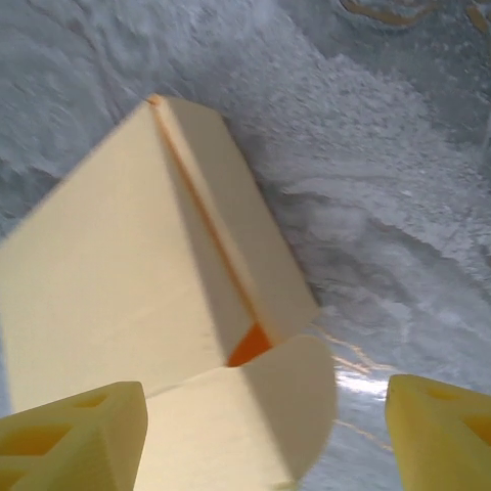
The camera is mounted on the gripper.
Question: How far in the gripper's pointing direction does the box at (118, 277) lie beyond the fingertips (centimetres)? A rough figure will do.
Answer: Roughly 6 cm.

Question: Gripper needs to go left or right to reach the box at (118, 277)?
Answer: That's left.

